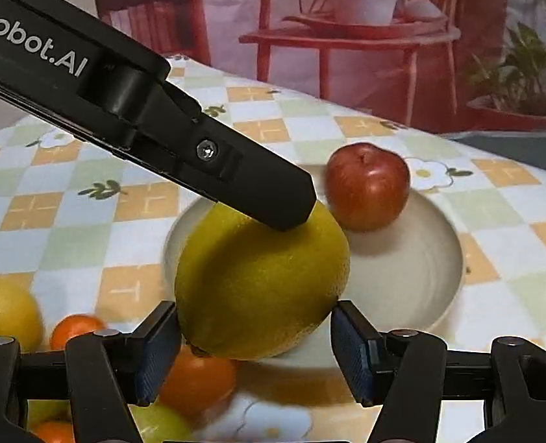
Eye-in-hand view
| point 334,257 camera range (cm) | 13.7 |
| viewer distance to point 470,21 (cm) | 89.9 |
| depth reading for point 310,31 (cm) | 90.2 |
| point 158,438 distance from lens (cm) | 19.2 |
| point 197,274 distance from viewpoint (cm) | 13.1 |
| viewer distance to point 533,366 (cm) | 7.9 |
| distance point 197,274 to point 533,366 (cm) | 8.8 |
